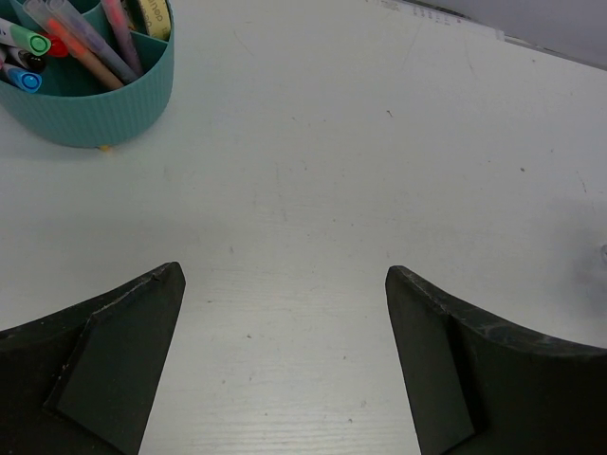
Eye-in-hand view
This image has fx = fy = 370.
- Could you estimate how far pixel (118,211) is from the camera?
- 331 millimetres
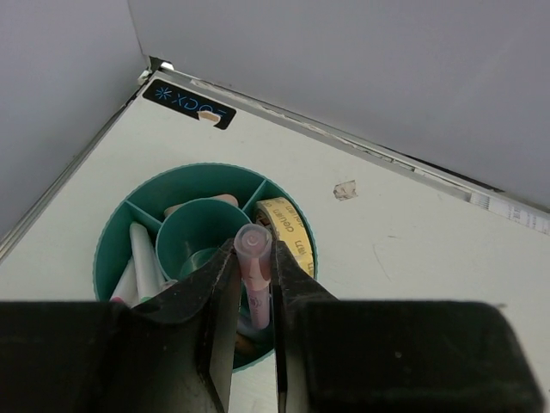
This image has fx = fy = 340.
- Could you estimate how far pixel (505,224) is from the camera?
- 380 millimetres
